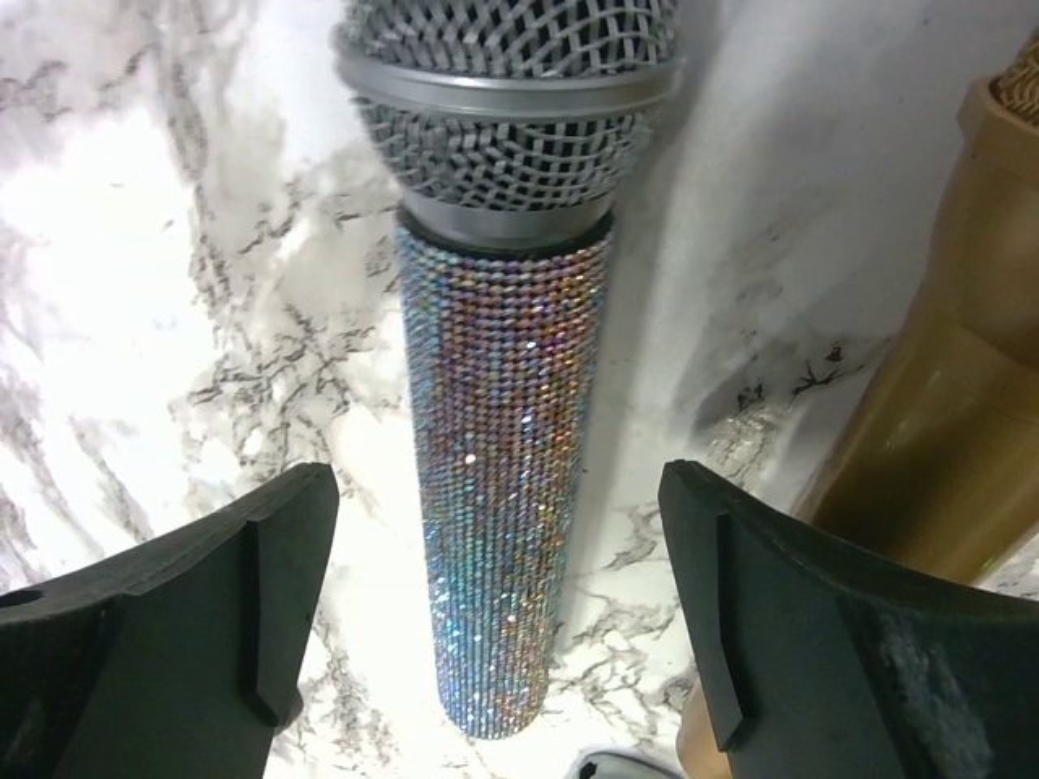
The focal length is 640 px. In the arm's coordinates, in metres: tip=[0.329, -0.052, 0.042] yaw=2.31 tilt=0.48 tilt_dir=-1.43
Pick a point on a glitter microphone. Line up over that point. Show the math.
Glitter microphone: pixel (504, 404)
Where the gripper would land: (497, 477)
Offset right in the picture ≈ 0.008 m
Offset up in the picture ≈ 0.032 m
Picture right, in the arm's axes = (cos(yaw), sin(yaw)) = (cos(2.31), sin(2.31)) = (-0.674, 0.739)
Picture up, in the arm's axes = (-sin(yaw), cos(yaw)) = (-0.739, -0.674)
Move = offset right * picture right + offset up * picture up = 0.008 * (-0.674, 0.739) + 0.032 * (-0.739, -0.674) = (-0.029, -0.016) m
Target = tip + move = (0.329, -0.052) + (-0.029, -0.016) = (0.300, -0.068) m
Length of the move = sqrt((-0.029)^2 + (-0.016)^2) = 0.033 m
Lined up already (within 0.02 m)? 0.033 >= 0.02, so no
